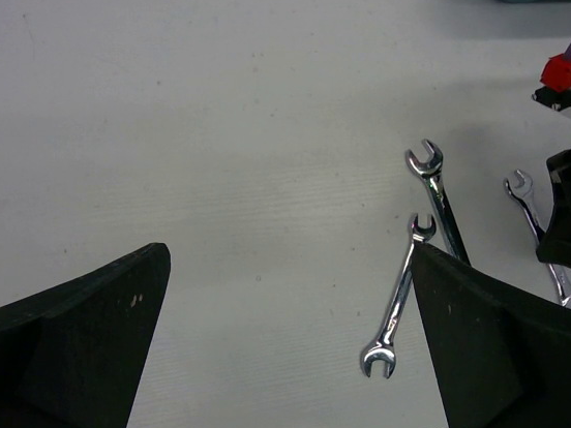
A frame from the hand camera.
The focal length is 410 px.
Query: please estimate depth for the surface at <496, 265>
Use mm.
Result: 364 mm
Query: Kindly provide the distance between the surface at <524, 64> and the surface at <99, 166>. Use mm.
Result: 418 mm
Query: I need to know: is the surface at <158, 214> nearer the camera than the surface at <474, 59> is?
Result: yes
